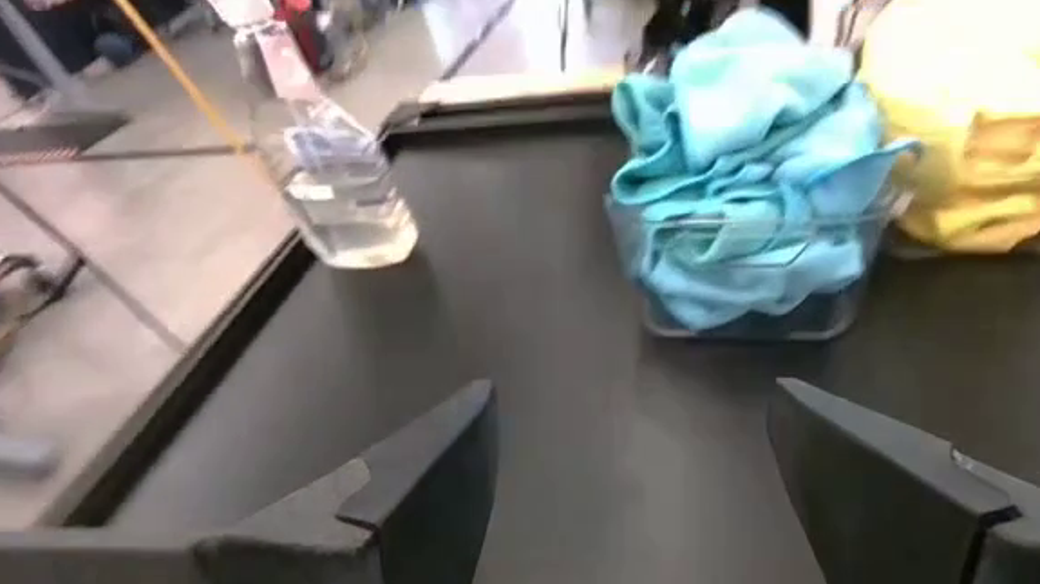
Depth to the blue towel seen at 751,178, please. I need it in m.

around 0.352m

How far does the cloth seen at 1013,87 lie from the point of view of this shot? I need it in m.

around 0.369m

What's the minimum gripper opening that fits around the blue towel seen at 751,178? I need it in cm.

around 16.0cm

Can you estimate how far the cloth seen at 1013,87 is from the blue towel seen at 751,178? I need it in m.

around 0.184m

